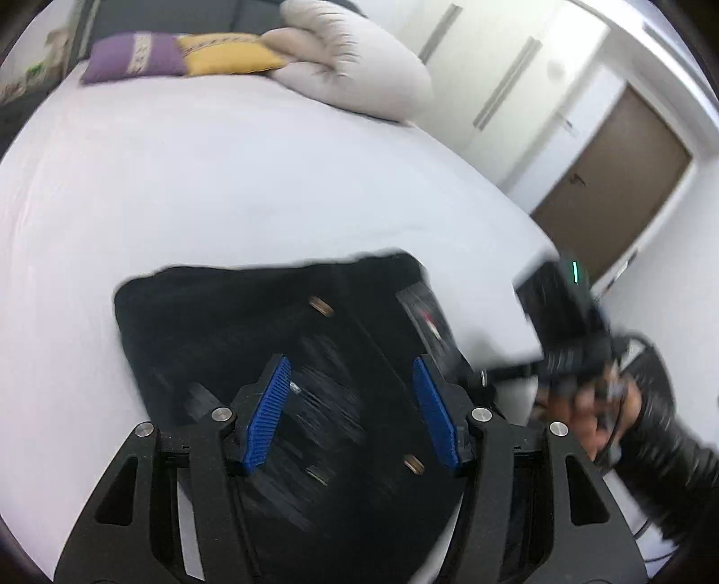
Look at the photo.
depth to the surface at (540, 298)	219mm
farther target (the surface at (321, 459), the surface at (295, 336))	The surface at (295, 336)
depth margin the surface at (330, 452) over the surface at (292, 506)	32mm
measured depth of the surface at (259, 323)	179mm
the surface at (477, 159) range from camera	2153mm
